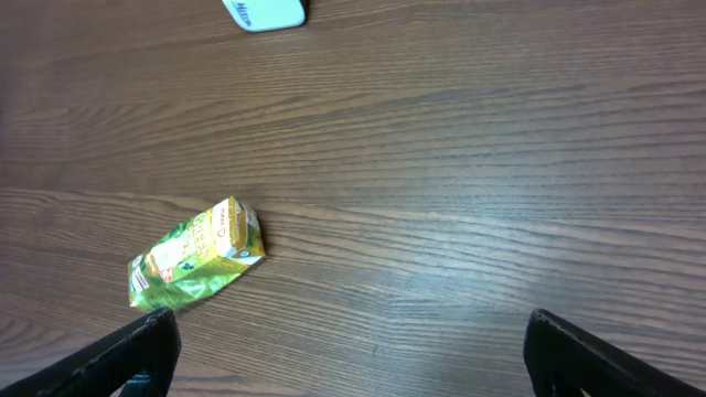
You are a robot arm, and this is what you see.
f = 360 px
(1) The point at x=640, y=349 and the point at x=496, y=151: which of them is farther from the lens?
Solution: point at x=496, y=151
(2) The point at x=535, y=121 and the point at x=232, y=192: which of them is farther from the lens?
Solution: point at x=232, y=192
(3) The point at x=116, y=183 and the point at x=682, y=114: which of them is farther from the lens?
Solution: point at x=116, y=183
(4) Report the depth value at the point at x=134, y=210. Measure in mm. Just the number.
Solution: 419
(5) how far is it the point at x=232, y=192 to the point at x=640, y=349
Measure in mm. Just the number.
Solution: 371
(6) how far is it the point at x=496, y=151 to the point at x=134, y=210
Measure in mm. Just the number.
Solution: 401
